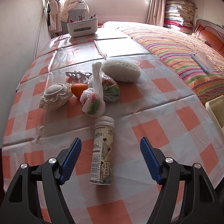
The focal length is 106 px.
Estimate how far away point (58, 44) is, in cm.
50.3
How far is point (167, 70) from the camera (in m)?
0.299
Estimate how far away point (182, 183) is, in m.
0.121
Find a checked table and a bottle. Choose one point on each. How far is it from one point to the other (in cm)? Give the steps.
Checked table: pixel (153, 120), depth ~ 19.5 cm
Bottle: pixel (102, 152), depth ~ 13.7 cm
Difference across the image ~ 10.1 cm
Depth difference = 19.5 - 13.7 = 5.8 cm
Total distance = sqrt(difference across the image**2 + depth difference**2) = sqrt(10.1**2 + 5.8**2) = 11.6 cm
